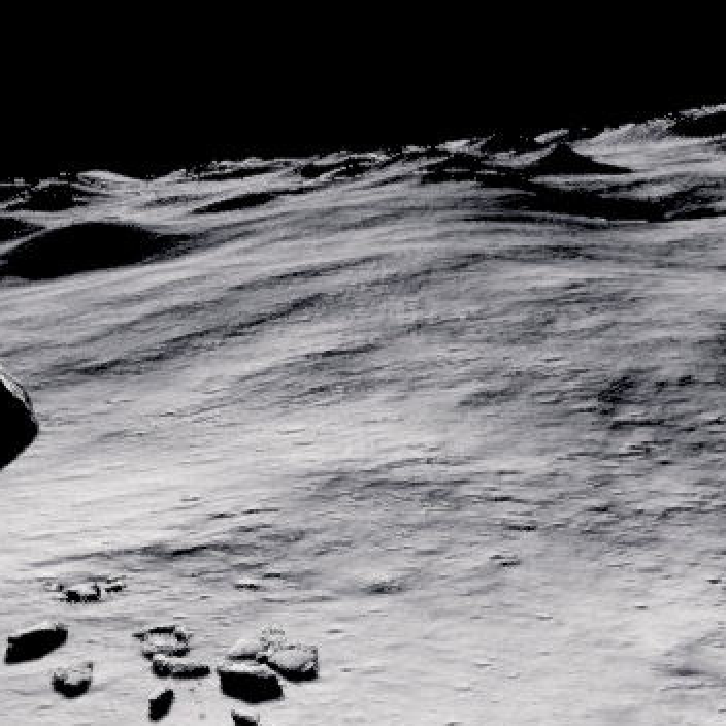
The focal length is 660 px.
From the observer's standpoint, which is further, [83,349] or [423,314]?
[83,349]

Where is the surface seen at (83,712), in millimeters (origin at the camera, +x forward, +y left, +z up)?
(12251, 5657, -7037)

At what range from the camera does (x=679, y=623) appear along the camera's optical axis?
1689 centimetres

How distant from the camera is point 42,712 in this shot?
1221 cm

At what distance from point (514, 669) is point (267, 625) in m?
6.26

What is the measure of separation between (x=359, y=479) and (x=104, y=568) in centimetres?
1117

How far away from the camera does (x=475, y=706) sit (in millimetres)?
12913

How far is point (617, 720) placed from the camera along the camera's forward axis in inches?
494

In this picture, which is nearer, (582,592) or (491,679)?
(491,679)

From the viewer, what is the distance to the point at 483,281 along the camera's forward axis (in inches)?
2883

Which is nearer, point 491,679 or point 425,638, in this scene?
point 491,679

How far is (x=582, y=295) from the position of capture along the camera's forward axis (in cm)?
6236

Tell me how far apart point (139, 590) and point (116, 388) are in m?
40.3

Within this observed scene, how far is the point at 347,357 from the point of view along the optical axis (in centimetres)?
5343

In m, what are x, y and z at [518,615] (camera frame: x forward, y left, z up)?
(17.16, -4.25, -6.91)

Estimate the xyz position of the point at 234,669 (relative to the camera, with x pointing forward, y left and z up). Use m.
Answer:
(13.64, 2.86, -6.77)

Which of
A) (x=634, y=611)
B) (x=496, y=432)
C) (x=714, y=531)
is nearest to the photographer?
(x=634, y=611)

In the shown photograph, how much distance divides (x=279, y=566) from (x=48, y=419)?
120 ft

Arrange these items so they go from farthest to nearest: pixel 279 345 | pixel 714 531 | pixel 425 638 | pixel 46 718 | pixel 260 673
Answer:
pixel 279 345, pixel 714 531, pixel 425 638, pixel 260 673, pixel 46 718

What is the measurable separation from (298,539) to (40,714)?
10.9 m

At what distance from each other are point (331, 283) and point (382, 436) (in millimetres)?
50068

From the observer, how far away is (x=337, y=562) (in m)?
20.5

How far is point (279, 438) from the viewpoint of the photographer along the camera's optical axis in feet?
118
